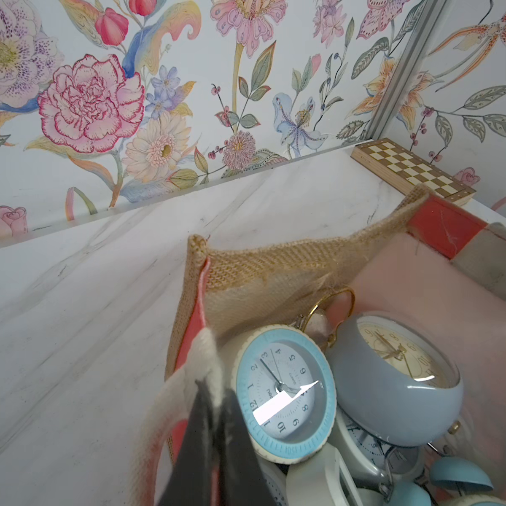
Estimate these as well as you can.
Checking: how far is the blue-rimmed clock near x=283, y=394 from my camera right now? 19.3 centimetres
Is the target, the blue-rimmed clock near x=283, y=394, left or right of where the fingers are? Right
